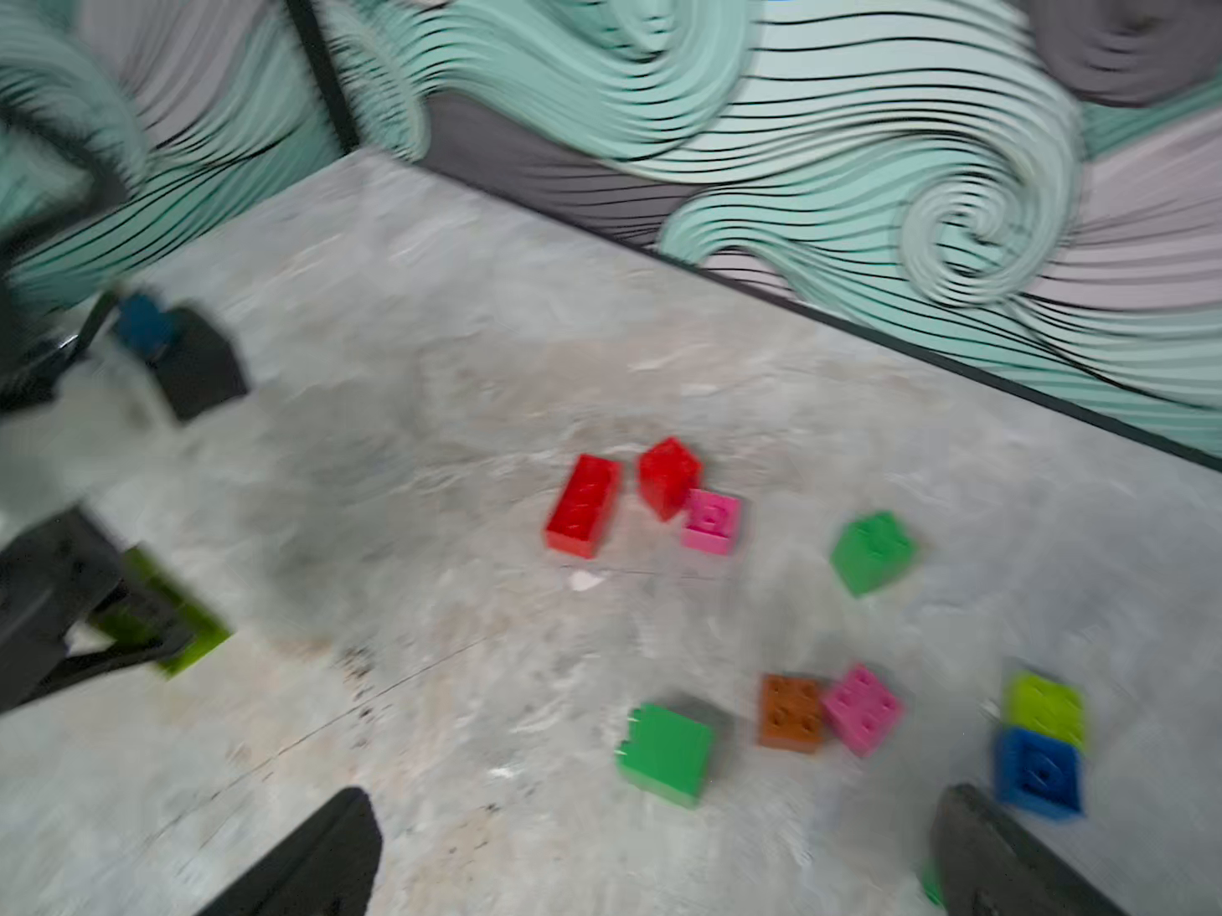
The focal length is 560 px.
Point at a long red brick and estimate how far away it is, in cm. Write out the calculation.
Location: (584, 505)
Edge pixels: (565, 553), (601, 458)
Size in the image = √((601 − 565)² + (553 − 458)²) = 102 px
Actual size ≈ 6.7 cm
Distance from the camera = focal length × actual size ÷ size in the image = 560 × 6.7 ÷ 102 = 36.8 cm
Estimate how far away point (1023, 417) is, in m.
0.46
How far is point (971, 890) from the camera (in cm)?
8.7
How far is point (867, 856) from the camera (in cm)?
28.6
